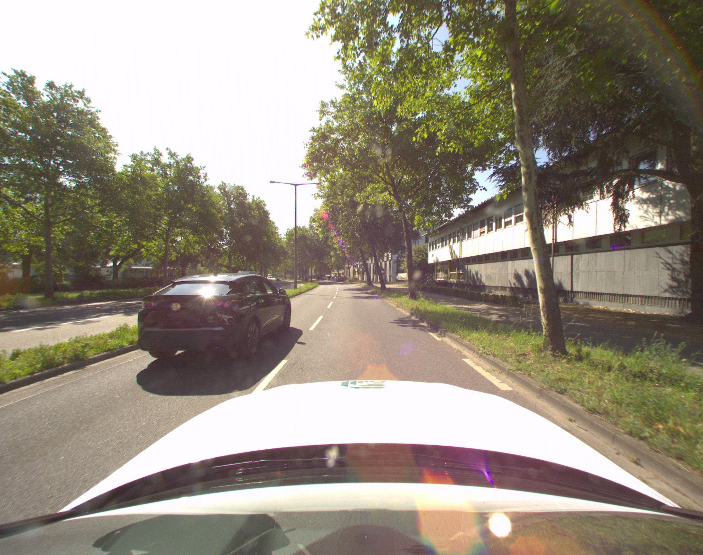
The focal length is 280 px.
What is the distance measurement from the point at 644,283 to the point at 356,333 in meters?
14.3

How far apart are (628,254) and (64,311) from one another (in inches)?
1077

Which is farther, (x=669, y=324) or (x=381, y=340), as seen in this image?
(x=669, y=324)

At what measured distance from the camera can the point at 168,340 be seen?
4046mm

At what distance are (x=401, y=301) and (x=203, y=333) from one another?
480 inches

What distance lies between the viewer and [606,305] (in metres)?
14.3

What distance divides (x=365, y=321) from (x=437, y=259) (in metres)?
34.0

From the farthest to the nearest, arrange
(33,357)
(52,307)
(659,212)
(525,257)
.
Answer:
1. (525,257)
2. (52,307)
3. (659,212)
4. (33,357)

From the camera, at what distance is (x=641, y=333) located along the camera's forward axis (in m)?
7.38

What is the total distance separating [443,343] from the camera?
6.49 m

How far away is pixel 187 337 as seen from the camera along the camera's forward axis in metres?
4.14

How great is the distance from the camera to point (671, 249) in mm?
11225

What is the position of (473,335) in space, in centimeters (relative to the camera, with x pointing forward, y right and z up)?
(626, 283, -133)

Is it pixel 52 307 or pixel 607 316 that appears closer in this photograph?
pixel 607 316

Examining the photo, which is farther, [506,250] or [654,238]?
[506,250]

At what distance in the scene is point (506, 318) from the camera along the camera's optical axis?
10.5 metres

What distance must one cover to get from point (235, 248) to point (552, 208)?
148ft

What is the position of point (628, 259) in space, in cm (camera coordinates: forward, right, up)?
(1309, 1363, 85)

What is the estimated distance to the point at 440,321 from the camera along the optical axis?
8.48 metres

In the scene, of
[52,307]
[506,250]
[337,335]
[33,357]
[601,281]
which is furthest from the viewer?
[506,250]

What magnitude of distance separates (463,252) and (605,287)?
1774 cm

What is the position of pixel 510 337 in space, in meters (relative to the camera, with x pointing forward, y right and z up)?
(6.20, 3.66, -1.36)

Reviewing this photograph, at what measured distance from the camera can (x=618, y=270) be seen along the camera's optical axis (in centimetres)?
1359
